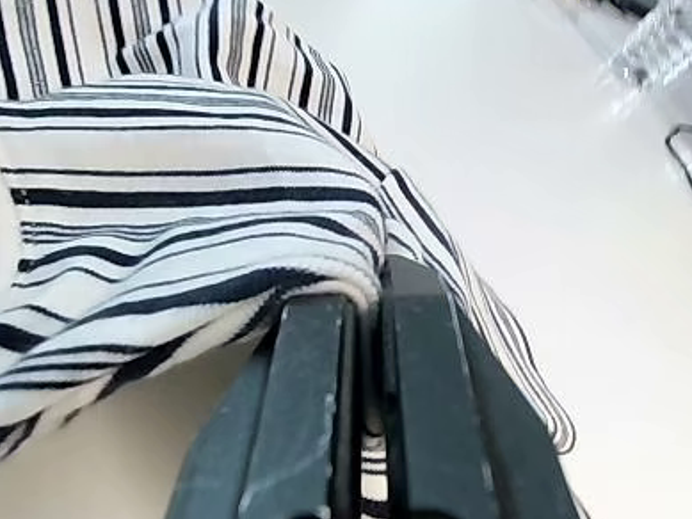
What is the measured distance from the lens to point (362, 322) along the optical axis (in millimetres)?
78

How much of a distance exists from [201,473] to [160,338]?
0.74 inches

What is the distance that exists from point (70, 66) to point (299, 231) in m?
0.142

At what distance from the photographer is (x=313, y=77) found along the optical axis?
0.220 metres

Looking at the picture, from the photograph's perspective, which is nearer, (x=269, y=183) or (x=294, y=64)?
(x=269, y=183)

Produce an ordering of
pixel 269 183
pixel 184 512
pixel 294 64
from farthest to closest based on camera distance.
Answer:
pixel 294 64, pixel 269 183, pixel 184 512

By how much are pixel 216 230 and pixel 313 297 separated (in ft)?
0.083

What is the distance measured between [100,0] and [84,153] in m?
0.116

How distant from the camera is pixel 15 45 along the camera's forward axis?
178 millimetres

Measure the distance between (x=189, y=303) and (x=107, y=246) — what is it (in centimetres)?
3.9

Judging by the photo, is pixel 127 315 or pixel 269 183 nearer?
pixel 127 315

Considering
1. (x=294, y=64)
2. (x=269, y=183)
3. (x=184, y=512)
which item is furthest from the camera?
(x=294, y=64)

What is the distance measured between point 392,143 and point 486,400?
0.749 ft

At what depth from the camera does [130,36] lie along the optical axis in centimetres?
19.9

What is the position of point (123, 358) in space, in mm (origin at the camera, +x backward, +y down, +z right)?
(-72, 13, -28)

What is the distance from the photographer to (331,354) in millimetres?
67

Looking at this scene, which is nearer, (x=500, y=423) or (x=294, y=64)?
(x=500, y=423)

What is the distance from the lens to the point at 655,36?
0.600 meters

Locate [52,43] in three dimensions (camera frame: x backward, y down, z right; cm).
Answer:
(-18.5, -7.3, -9.8)

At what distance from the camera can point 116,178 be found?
0.113 m

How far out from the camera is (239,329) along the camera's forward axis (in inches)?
2.94

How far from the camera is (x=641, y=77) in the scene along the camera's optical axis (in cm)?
61.9

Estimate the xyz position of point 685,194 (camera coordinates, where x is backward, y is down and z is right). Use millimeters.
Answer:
(-501, -63, 328)
